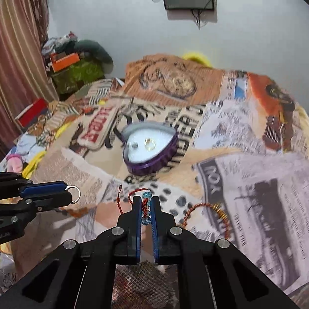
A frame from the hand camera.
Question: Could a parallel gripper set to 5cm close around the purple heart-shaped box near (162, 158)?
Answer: no

